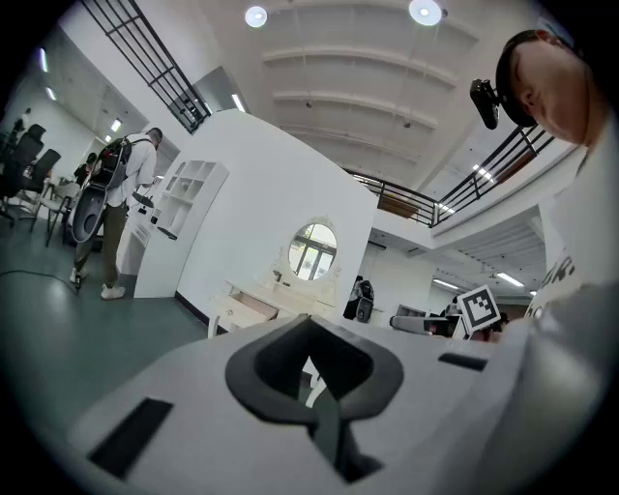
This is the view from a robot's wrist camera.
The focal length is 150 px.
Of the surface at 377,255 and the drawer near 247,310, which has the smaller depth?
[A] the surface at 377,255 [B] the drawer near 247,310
B
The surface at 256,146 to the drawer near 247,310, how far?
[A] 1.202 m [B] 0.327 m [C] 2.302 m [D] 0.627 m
C
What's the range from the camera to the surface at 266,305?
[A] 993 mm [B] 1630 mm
A
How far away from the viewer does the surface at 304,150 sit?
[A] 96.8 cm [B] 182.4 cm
B
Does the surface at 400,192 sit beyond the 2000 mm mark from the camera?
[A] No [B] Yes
B
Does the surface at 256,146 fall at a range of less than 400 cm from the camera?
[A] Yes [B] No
A
